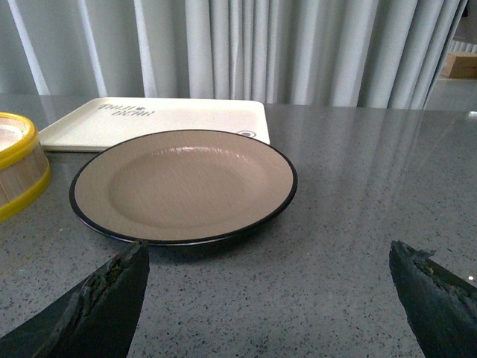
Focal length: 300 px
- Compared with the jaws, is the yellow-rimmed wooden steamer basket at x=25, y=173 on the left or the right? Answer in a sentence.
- To center on the yellow-rimmed wooden steamer basket at x=25, y=173, the arm must translate left.
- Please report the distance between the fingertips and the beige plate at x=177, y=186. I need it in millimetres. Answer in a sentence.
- Measured at the fingertips, my distance to the beige plate at x=177, y=186 is 244mm.
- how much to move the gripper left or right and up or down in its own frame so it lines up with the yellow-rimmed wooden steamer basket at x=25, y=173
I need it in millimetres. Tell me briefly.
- You'd move 244mm to the left and 84mm down.
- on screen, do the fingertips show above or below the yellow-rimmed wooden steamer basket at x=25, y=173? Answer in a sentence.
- The fingertips appear below the yellow-rimmed wooden steamer basket at x=25, y=173 in the image.
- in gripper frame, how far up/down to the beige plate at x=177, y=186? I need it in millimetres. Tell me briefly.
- It's 100mm down.
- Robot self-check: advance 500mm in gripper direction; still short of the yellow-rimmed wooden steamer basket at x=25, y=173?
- No
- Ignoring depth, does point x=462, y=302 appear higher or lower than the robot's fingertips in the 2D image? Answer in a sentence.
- Point x=462, y=302 is lower in the 2D image.
